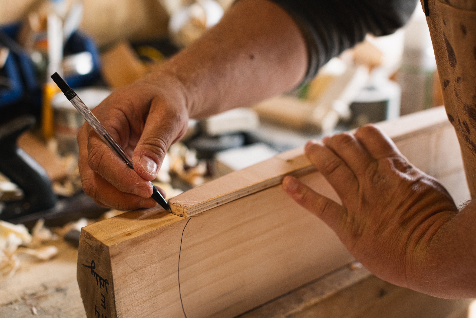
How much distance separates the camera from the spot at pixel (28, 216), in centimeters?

63 centimetres

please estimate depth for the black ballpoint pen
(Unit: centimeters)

45 centimetres

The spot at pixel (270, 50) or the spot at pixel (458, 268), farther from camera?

The spot at pixel (270, 50)

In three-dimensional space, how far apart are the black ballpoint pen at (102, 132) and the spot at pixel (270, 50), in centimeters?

20 centimetres

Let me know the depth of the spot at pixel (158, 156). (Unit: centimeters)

46 centimetres

